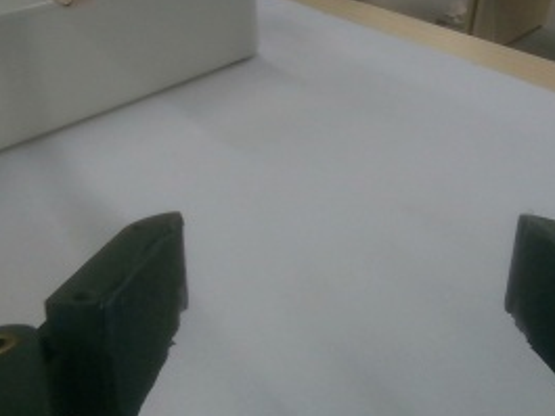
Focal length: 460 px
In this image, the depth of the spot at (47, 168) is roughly 13.4 inches.
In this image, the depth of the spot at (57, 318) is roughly 2.6 inches.
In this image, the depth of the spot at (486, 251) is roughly 9.6 inches.
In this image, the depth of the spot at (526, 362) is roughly 7.7 inches.
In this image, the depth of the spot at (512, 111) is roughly 13.5 inches.
